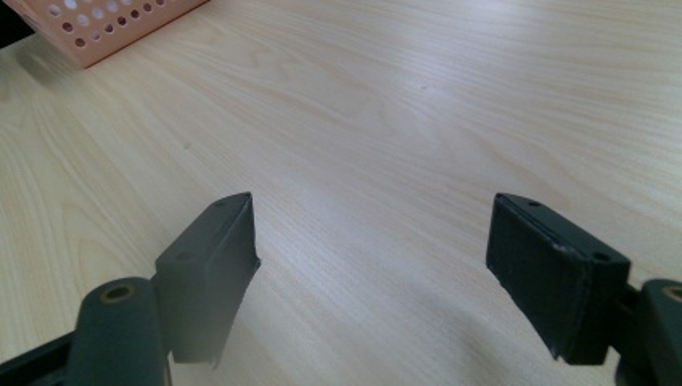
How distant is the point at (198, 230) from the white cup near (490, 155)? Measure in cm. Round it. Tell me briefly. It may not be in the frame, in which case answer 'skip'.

skip

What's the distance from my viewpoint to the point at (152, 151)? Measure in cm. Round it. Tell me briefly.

Roughly 24 cm.

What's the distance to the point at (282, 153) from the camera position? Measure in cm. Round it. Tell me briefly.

Looks like 21 cm.

